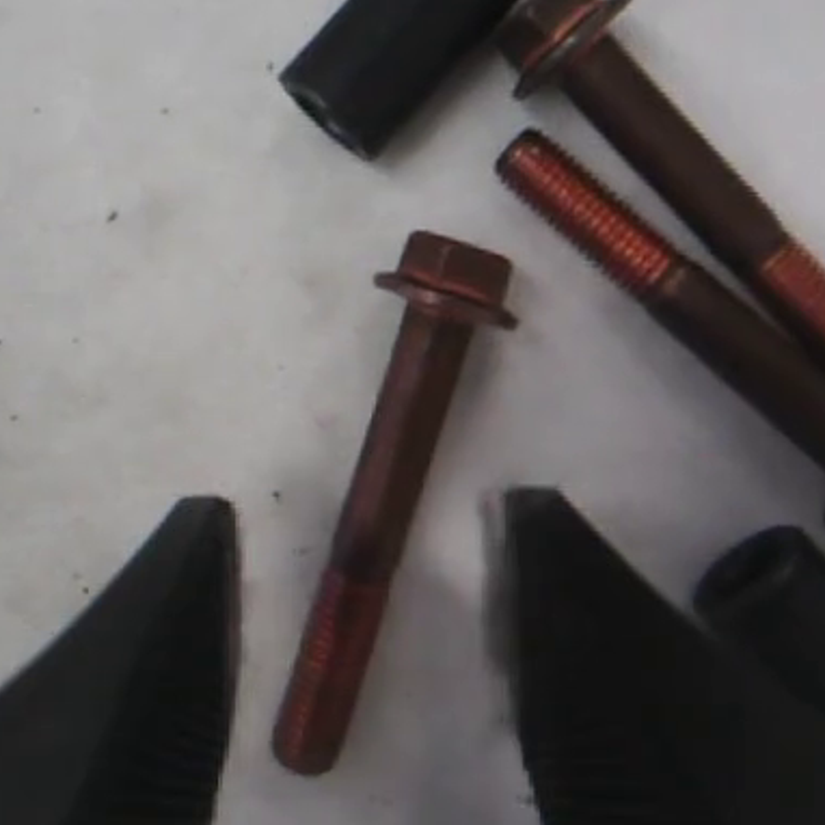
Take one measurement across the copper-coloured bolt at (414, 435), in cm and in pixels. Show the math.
Physical size ~ 6.8 cm
Edges: (348, 729), (458, 243)
Apparent size = sqrt((458 - 348)**2 + (729 - 243)**2) = 498 px
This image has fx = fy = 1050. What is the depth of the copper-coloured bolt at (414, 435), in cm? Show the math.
Depth = focal length * physical size / apparent size = 1050 * 6.8 / 498 = 14.3 cm
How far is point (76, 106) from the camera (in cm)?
15.7
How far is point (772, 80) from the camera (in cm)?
15.5
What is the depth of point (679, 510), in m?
0.15
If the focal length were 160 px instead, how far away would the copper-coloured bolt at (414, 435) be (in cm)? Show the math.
Depth = focal length * physical size / apparent size = 160 * 6.8 / 498 = 2.2 cm
